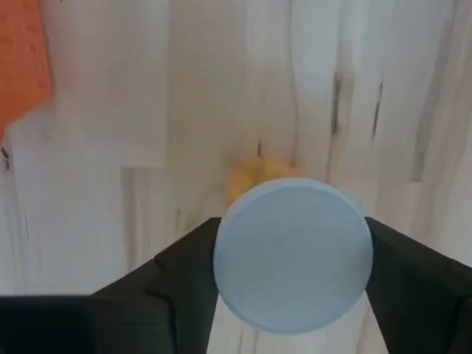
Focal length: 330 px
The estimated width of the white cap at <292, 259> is 4.3 cm.
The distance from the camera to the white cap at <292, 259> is 8.9 cm.
